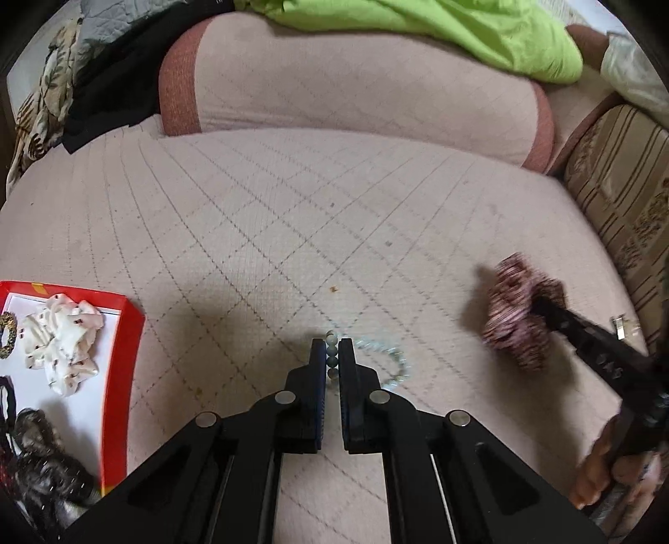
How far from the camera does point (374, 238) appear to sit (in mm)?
214

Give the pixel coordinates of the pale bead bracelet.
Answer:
(397,359)

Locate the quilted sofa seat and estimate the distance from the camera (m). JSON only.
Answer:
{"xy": [292, 218], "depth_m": 0.217}

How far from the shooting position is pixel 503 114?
317mm

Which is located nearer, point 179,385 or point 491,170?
point 179,385

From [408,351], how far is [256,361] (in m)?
0.101

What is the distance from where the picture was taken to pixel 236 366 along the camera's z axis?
0.147 meters

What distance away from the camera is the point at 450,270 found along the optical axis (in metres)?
0.206

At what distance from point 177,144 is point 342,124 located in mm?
255

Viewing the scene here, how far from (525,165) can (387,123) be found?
0.325 meters

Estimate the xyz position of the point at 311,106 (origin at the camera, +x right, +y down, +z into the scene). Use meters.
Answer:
(-0.033, -0.261, 0.326)

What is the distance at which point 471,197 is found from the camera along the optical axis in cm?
27.4

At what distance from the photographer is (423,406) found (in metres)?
0.146

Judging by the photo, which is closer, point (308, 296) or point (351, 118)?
point (308, 296)

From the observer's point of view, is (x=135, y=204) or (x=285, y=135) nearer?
(x=135, y=204)

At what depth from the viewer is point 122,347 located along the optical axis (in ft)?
0.389

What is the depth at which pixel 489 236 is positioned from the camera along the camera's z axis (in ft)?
0.781

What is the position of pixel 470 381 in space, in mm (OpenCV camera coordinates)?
(99, 73, 156)

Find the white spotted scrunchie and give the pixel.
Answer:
(62, 334)

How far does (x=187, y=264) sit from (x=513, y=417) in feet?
0.931
